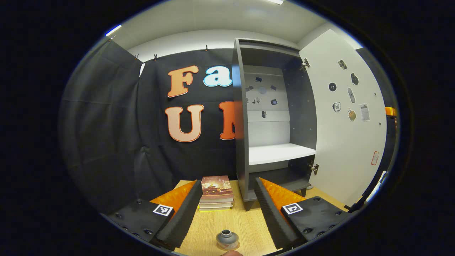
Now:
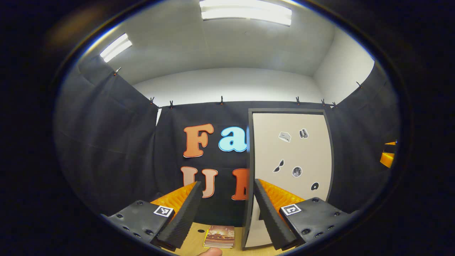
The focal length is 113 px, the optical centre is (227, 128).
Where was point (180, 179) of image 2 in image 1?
[164, 123]
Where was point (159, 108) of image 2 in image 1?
[143, 63]
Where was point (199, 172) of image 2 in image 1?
[184, 110]
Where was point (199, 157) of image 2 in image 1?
[184, 95]
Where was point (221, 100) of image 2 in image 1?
[206, 48]
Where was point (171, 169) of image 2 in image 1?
[155, 114]
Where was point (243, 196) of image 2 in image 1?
[232, 134]
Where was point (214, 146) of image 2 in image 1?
[199, 83]
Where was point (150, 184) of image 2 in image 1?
[135, 135]
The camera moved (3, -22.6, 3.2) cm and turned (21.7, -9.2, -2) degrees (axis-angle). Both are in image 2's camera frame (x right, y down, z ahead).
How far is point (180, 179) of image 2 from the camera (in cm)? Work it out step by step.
In image 1: (164, 123)
Lens distortion: too large to triangulate
Estimated depth: about 78.9 cm
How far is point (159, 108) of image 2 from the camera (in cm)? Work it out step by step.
In image 1: (143, 63)
Lens distortion: too large to triangulate
Estimated depth: about 109.6 cm
